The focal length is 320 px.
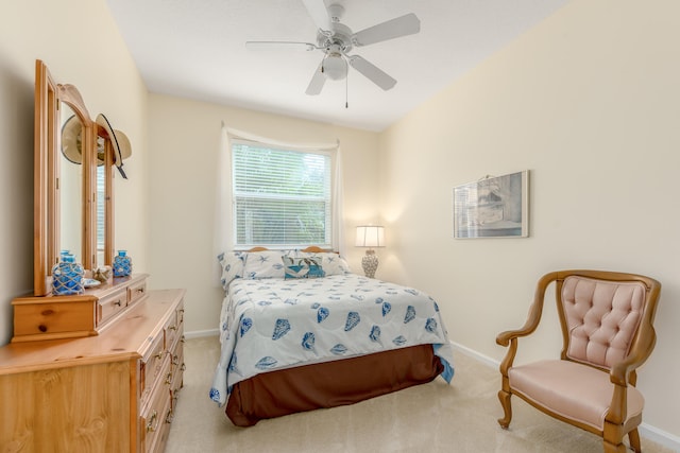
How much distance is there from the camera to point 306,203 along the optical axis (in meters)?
4.16

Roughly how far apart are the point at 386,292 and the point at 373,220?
218 cm

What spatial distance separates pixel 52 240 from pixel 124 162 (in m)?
1.45

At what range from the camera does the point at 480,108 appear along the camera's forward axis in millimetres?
2895

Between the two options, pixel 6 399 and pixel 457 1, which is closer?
pixel 6 399

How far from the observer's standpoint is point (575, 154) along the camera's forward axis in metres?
2.13

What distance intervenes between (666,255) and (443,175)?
191 cm

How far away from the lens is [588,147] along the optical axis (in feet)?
6.75

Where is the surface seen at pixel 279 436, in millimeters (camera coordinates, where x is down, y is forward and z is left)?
(1190, 1803, 340)

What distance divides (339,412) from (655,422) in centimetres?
175

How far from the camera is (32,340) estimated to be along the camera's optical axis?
1086 millimetres

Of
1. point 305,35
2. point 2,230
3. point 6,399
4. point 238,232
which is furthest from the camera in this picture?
point 238,232

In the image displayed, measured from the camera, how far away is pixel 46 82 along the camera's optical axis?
3.91 ft

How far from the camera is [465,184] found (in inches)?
119

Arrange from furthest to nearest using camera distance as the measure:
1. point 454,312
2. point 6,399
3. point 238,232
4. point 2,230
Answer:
point 238,232, point 454,312, point 2,230, point 6,399

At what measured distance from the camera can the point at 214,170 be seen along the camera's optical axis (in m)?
3.68

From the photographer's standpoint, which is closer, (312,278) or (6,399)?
(6,399)

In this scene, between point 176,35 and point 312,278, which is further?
point 312,278

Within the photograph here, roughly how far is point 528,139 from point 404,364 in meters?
1.95

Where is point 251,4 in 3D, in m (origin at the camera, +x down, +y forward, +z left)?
(-1.48, 2.13, 0.59)

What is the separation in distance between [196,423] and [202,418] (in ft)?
0.19

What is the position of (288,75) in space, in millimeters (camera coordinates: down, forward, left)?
(-1440, 3041, 492)

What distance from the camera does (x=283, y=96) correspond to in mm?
3463
